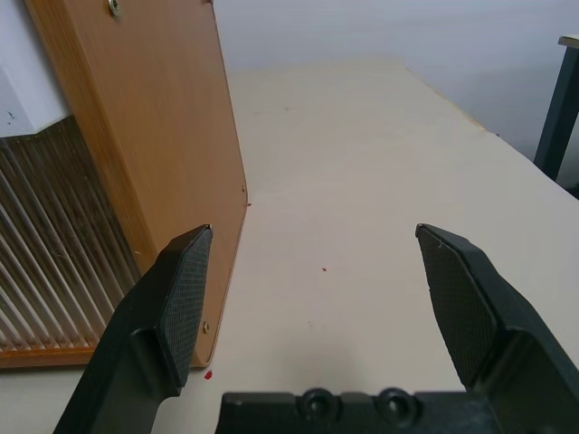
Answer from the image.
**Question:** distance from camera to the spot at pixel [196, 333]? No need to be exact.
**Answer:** 9 cm.

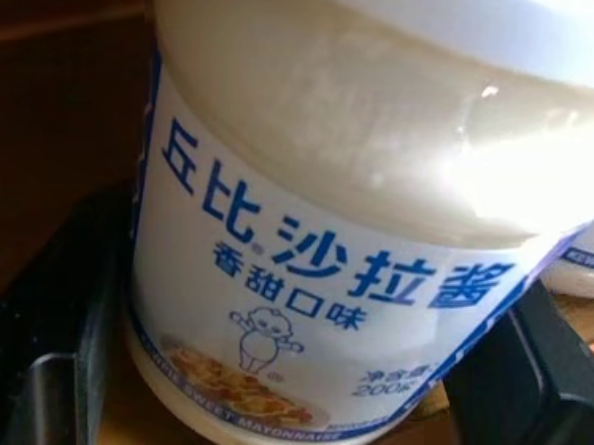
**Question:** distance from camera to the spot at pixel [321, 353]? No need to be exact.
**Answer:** 7 cm.

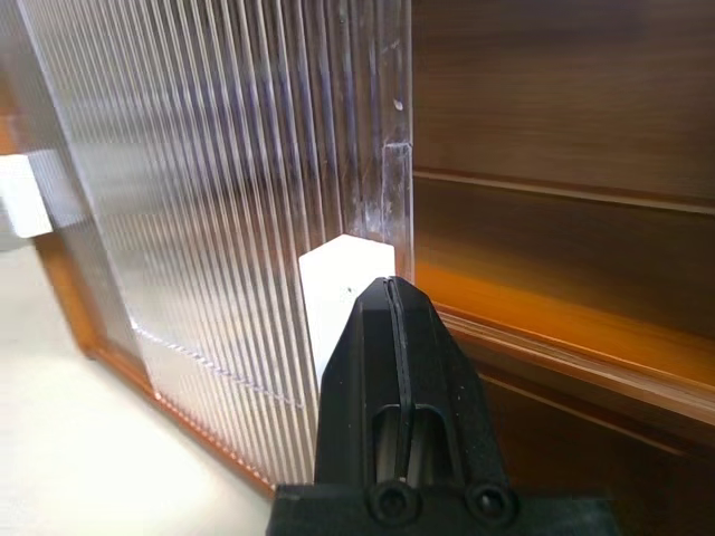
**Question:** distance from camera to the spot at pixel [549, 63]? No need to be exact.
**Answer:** 15 cm.

